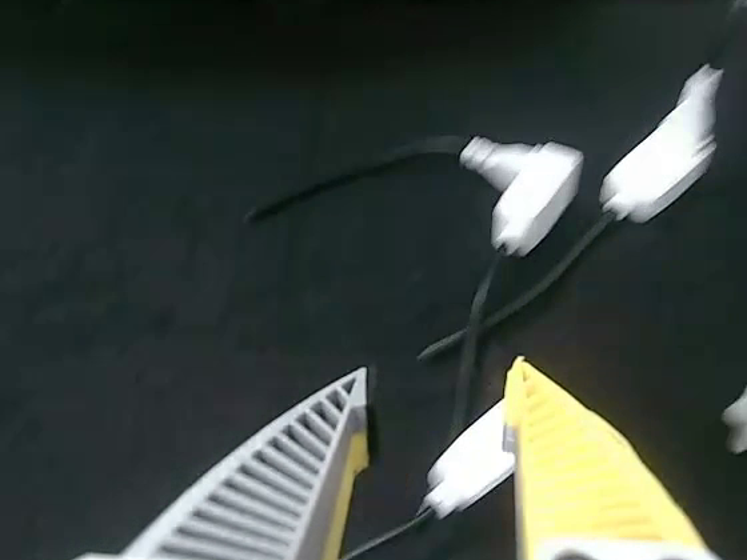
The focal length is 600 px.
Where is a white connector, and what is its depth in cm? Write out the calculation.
Position in the image: (471, 466)
Edges: (451, 444), (491, 489)
Apparent size = √((491 - 451)² + (489 - 444)²) = 60 px
Real size ≈ 2.1 cm
Depth = focal length × real size / apparent size = 600 × 2.1 / 60 = 21.0 cm
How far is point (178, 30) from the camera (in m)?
0.399
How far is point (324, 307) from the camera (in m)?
0.277
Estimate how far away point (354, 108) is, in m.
0.352
